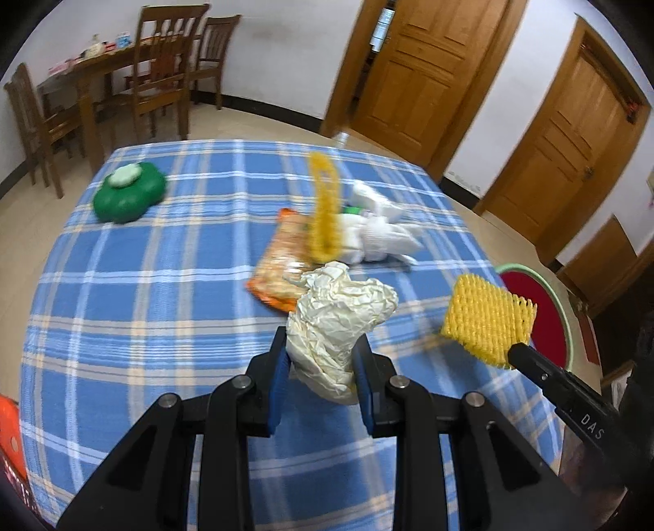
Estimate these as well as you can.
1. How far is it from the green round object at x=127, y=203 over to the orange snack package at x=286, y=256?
approximately 6.9in
